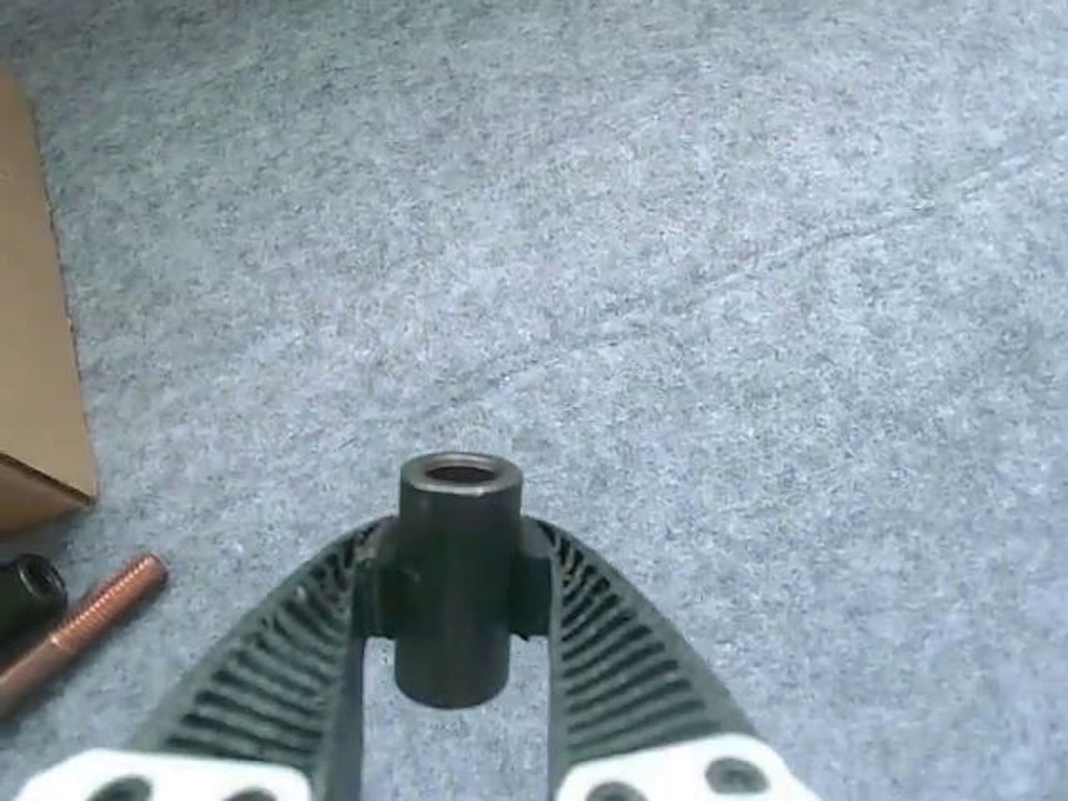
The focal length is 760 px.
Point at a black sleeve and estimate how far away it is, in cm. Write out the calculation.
Pixel: (454, 624)
Opposite edges: (439, 706), (456, 453)
Size in the image = √((456 − 439)² + (706 − 453)²) = 254 px
True size ≈ 3.8 cm
Distance = focal length × true size / size in the image = 760 × 3.8 / 254 = 11.4 cm
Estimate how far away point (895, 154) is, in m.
0.226
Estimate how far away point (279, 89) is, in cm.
26.7
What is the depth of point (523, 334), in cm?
21.5
